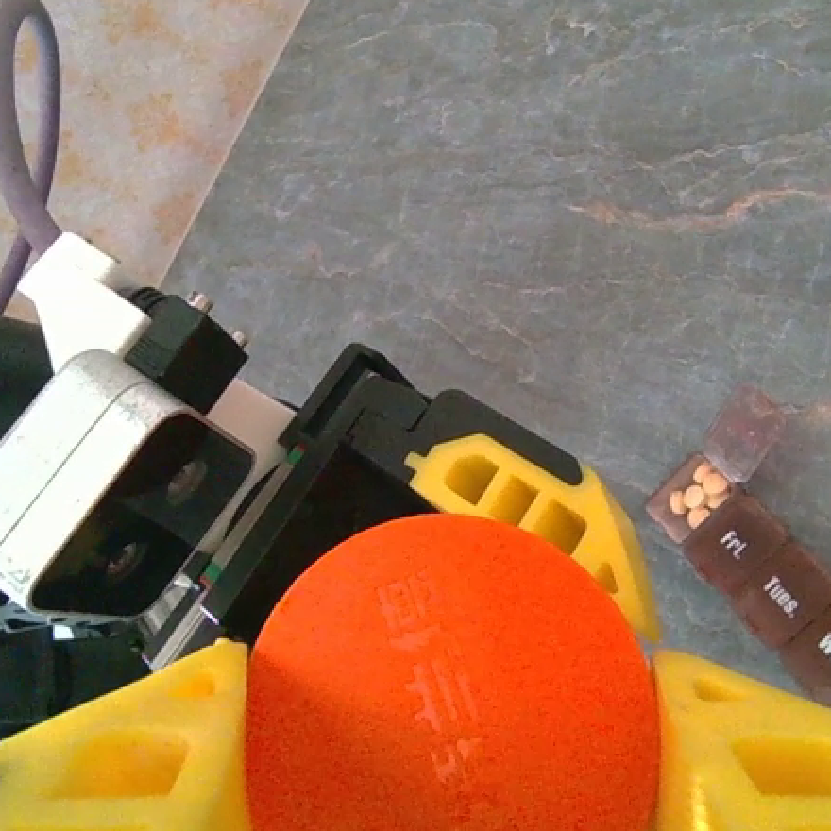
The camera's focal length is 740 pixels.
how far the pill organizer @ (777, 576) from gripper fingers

0.249 metres.

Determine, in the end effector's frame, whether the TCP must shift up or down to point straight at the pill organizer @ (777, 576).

Down.

